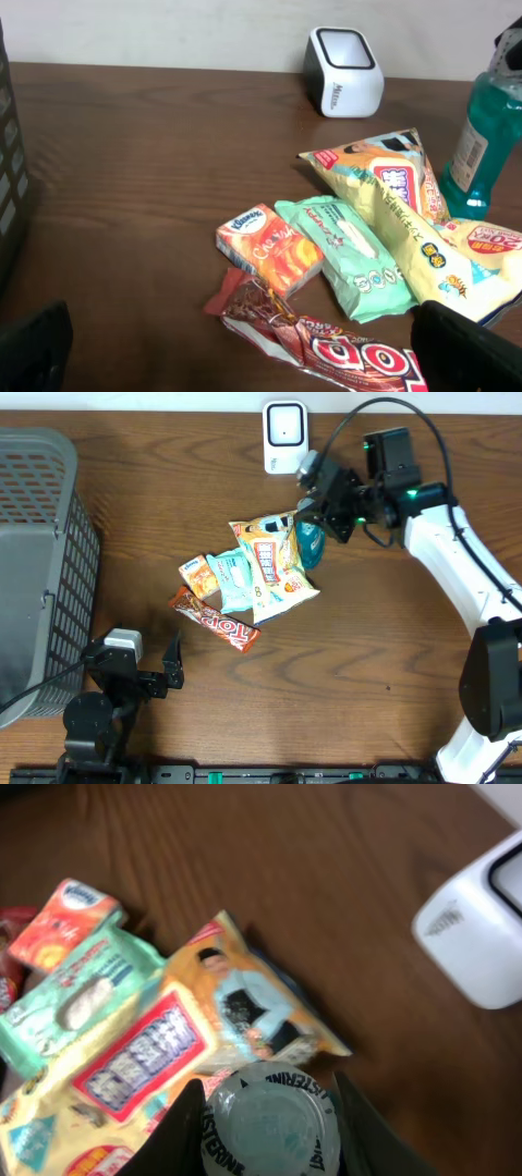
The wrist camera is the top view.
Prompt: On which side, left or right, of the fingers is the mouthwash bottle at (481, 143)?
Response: Right.

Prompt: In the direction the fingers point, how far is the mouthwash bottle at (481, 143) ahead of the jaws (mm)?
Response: 233 millimeters.

